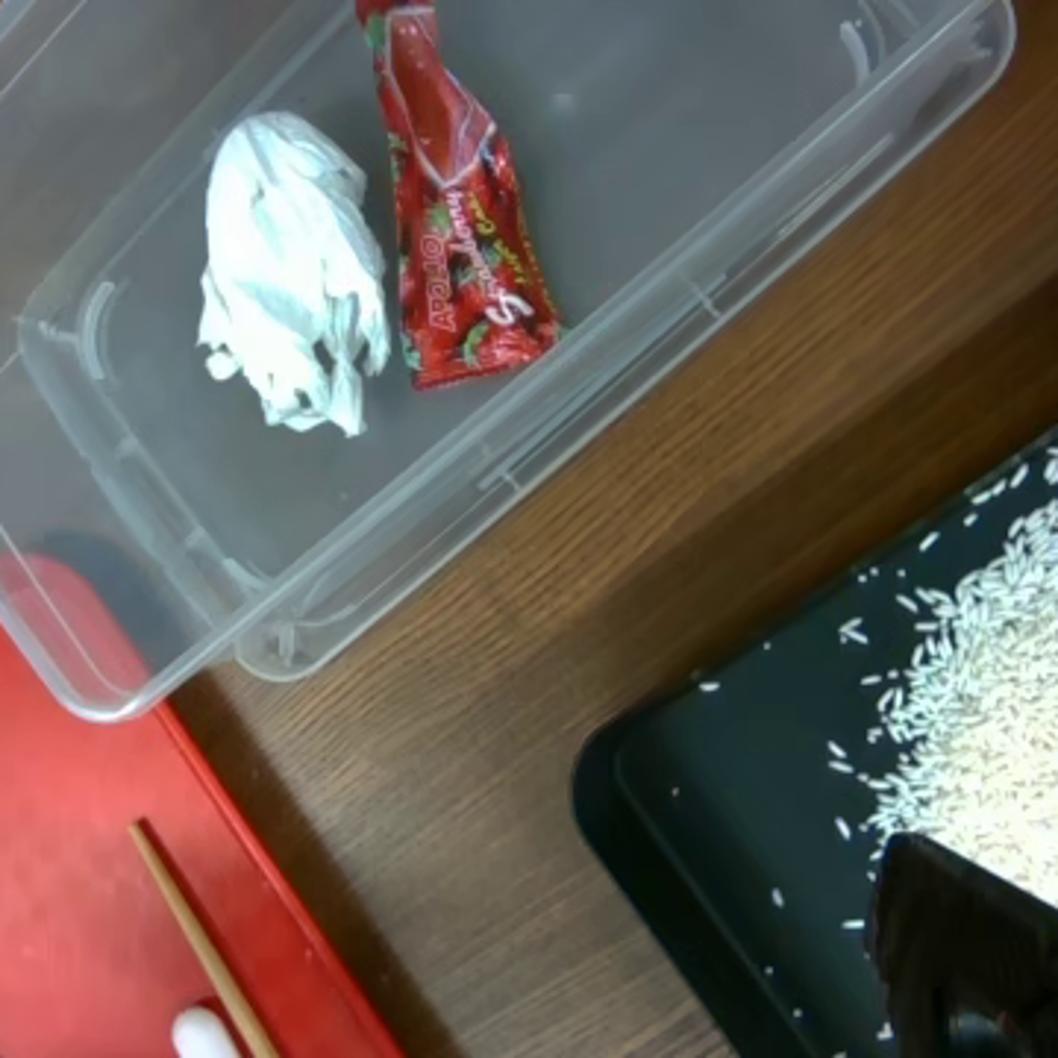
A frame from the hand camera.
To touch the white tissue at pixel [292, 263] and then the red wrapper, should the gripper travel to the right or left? right
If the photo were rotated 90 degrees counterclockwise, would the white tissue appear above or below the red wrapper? below
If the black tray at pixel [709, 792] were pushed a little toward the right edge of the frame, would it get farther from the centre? yes
